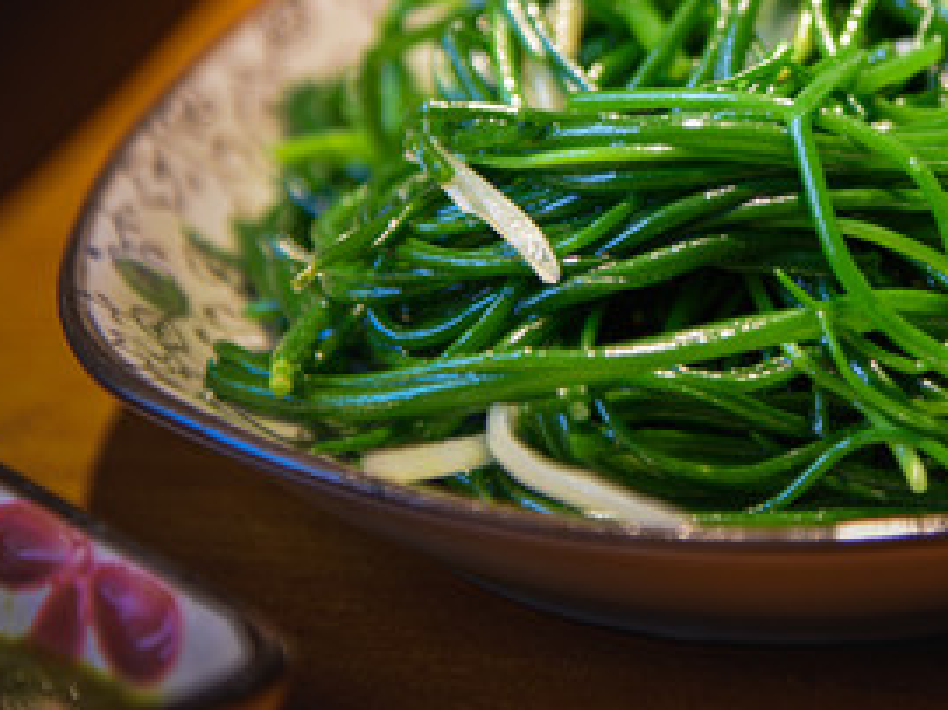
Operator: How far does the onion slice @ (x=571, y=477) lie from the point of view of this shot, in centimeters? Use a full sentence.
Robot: The onion slice @ (x=571, y=477) has a depth from the camera of 31.3 cm.
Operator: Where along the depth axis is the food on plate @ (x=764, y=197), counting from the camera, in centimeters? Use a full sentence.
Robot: The distance between the lens and the food on plate @ (x=764, y=197) is 32.9 cm.
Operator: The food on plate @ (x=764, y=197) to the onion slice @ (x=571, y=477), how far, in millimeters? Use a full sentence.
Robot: The direct distance between the food on plate @ (x=764, y=197) and the onion slice @ (x=571, y=477) works out to 43 mm.
